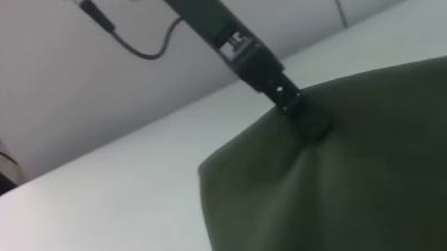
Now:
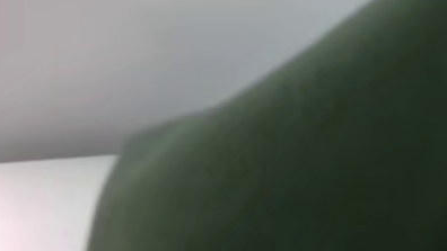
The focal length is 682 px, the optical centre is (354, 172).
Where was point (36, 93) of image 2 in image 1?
[68, 106]
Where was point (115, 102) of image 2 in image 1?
[130, 90]
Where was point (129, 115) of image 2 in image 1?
[144, 96]
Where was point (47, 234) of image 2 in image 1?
[116, 208]
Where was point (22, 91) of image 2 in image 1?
[57, 109]
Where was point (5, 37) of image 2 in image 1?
[25, 73]
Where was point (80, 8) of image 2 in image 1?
[70, 27]
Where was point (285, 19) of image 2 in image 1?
out of view
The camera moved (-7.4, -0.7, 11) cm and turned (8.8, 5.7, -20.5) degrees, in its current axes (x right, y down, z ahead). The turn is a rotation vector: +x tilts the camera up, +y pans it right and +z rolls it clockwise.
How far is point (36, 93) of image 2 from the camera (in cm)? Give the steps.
Same point in image 1: (68, 106)
Lens distortion: too large to triangulate
Estimated depth ≈ 60.5 cm
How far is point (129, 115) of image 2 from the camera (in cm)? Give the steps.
Same point in image 1: (144, 96)
Lens distortion: small
With the camera's turn undone = (144, 96) rotated by (-8.8, -5.7, 20.5) degrees = (95, 116)
Parallax in x = 95 − 129 = -34 px
Pixels from centre = 95 − 354 = -259 px
Depth = (focal length × move right − pixels from centre × move ahead) / parallax = (682 × (-7.4) − (-259) × 11) / (-34) = (-5046.8 − (-2849)) / (-34) = -2197.8 / (-34) = 64.6 cm
